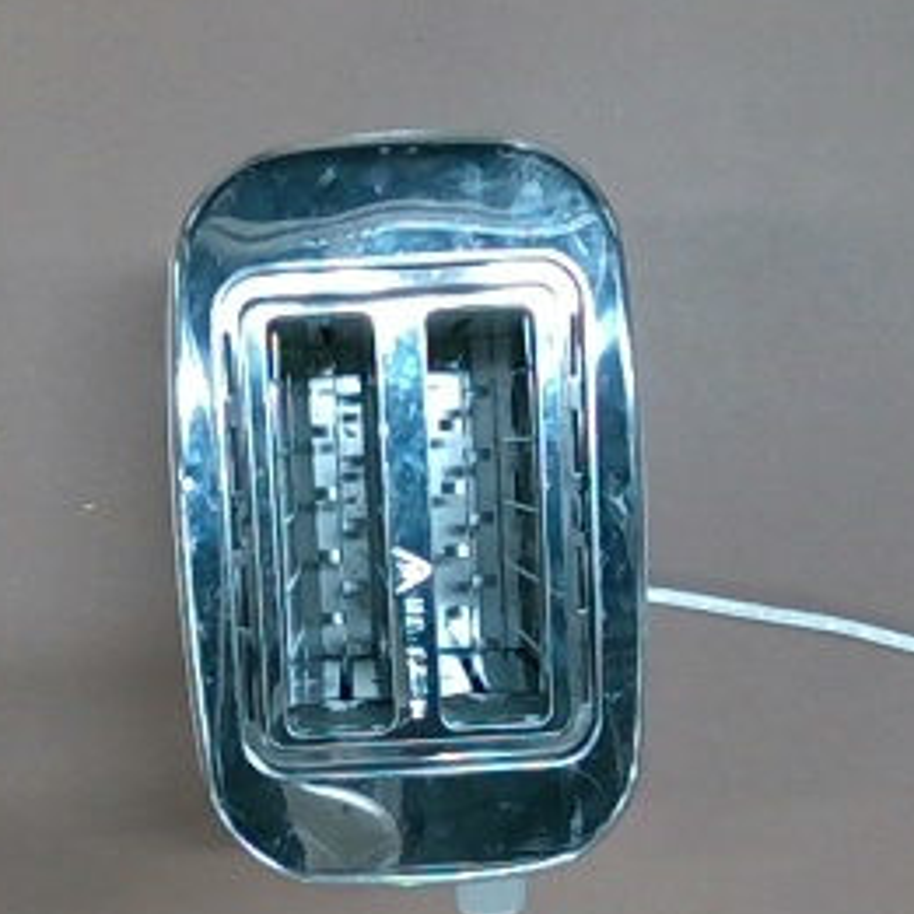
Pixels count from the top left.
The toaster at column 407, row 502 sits 45 cm from the camera.
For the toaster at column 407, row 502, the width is 15 cm.
